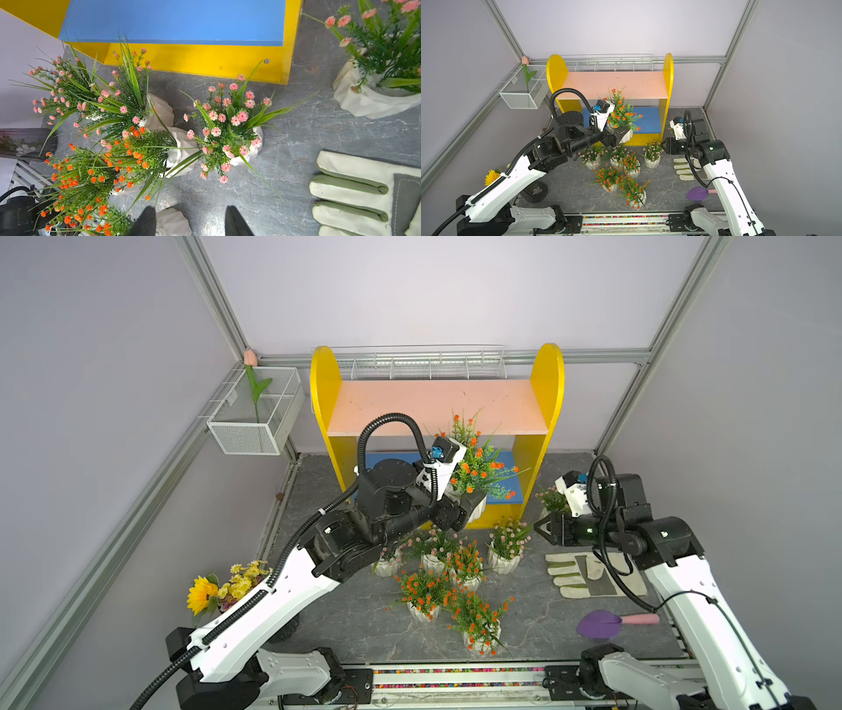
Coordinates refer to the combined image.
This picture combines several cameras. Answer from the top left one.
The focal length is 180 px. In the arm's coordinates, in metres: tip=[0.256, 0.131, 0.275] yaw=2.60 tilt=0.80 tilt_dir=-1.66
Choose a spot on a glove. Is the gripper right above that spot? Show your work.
Glove: at (354, 209)
Where the gripper would land: (249, 179)
Offset right in the image ≈ 0.139 m
Offset up in the image ≈ -0.031 m
Image right, in the arm's axes = (cos(yaw), sin(yaw)) = (cos(2.60), sin(2.60)) = (-0.857, 0.516)
Image up, in the arm's axes = (-sin(yaw), cos(yaw)) = (-0.516, -0.857)
Move = offset right × image right + offset up × image up = 0.139 × (-0.857, 0.516) + (-0.031) × (-0.516, -0.857) = (-0.103, 0.098) m
Goal = tip + move = (0.256, 0.131) + (-0.103, 0.098) = (0.153, 0.229) m
Length of the move = √((-0.103)² + 0.098²) = 0.142 m
Lined up (within 0.02 m)? 0.142 ≥ 0.02, so no
